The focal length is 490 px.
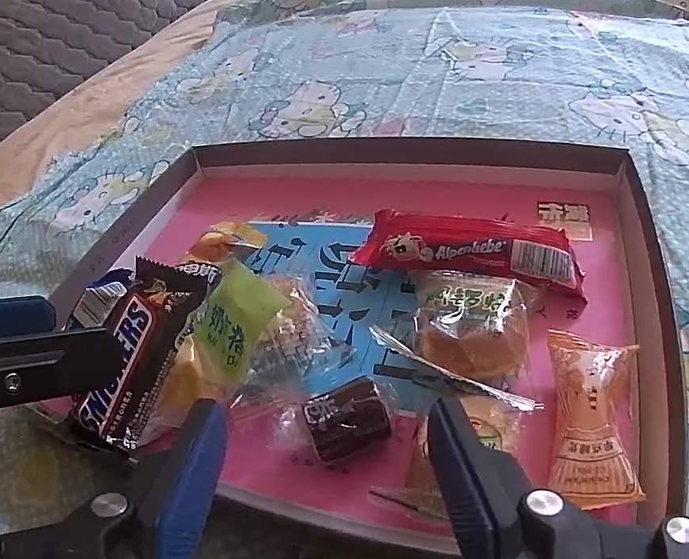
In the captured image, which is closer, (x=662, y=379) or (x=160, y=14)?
(x=662, y=379)

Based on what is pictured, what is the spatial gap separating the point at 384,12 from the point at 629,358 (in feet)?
1.797

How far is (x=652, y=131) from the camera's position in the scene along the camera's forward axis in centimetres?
30.3

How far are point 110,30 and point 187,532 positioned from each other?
893mm

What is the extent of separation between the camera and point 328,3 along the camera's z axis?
0.615m

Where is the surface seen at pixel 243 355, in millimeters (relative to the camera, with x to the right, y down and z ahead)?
(-39, 30, 186)

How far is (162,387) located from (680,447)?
192 millimetres

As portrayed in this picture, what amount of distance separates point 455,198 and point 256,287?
143mm

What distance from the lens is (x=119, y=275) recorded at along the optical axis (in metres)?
0.226

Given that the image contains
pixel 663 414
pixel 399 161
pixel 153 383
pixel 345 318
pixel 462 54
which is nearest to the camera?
pixel 663 414

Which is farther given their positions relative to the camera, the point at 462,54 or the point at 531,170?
the point at 462,54

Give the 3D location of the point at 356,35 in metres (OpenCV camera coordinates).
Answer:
(0.015, -0.286, 0.521)

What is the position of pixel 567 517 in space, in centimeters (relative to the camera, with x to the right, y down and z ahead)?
(3.7, 3.9, 6.8)

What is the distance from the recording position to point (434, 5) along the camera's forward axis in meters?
0.549

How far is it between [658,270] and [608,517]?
0.108 m

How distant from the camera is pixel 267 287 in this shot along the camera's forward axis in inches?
7.67

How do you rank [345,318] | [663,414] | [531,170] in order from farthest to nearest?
[531,170] → [345,318] → [663,414]

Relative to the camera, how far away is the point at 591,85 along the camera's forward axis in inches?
14.12

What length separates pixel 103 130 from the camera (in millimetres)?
482

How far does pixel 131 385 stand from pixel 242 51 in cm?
51.9

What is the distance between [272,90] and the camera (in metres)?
0.457

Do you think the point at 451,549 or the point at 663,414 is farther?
the point at 663,414

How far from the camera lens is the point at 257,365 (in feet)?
0.600
